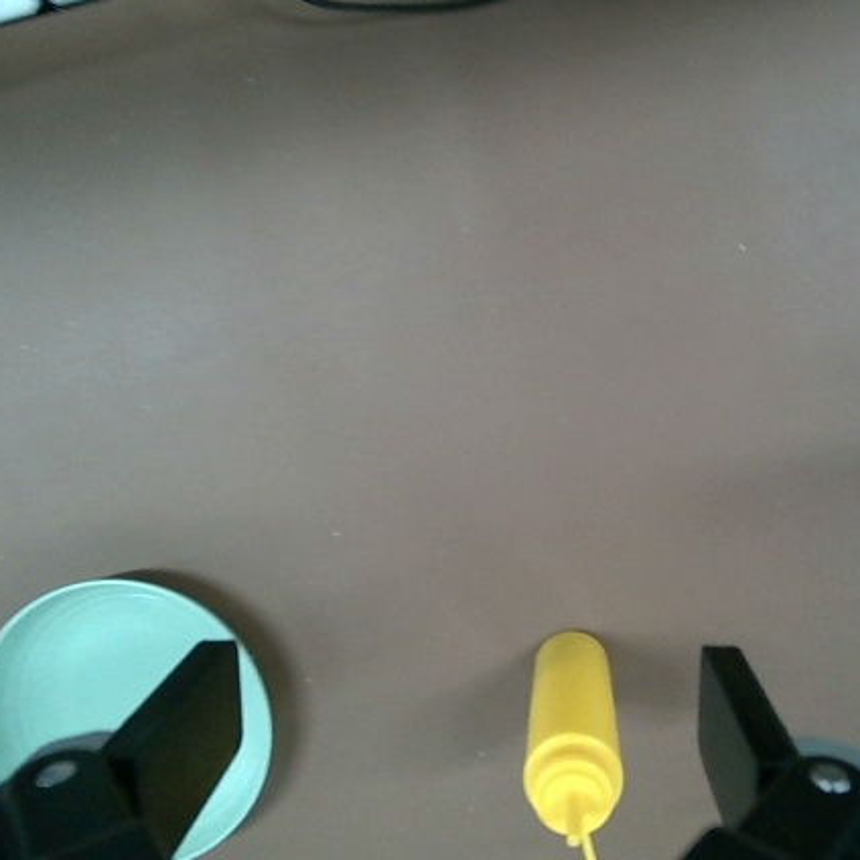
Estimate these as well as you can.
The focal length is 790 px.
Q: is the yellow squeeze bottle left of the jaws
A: nope
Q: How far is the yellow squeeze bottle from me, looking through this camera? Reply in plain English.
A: The yellow squeeze bottle appears at a camera distance of 14.3 inches.
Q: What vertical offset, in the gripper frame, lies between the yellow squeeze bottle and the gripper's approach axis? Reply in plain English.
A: Measured in the wrist cam image, the yellow squeeze bottle's vertical distance from the end effector's aim line is 5.5 inches down.
